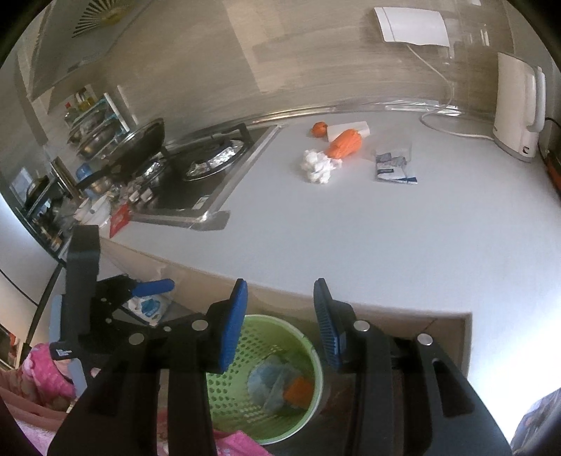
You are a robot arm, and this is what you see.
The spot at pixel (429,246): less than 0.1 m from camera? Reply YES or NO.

NO

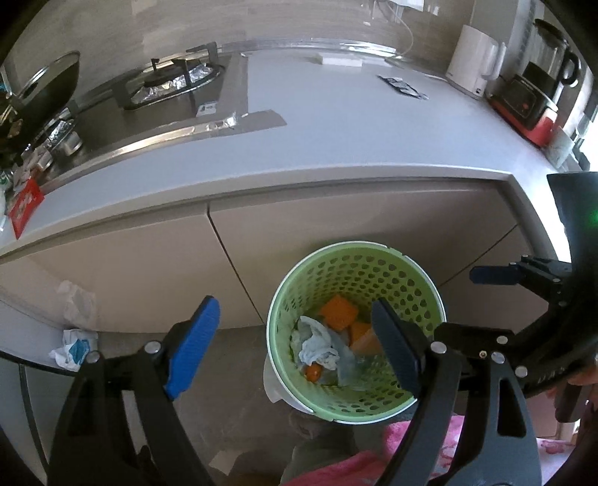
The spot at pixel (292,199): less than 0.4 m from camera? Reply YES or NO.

YES

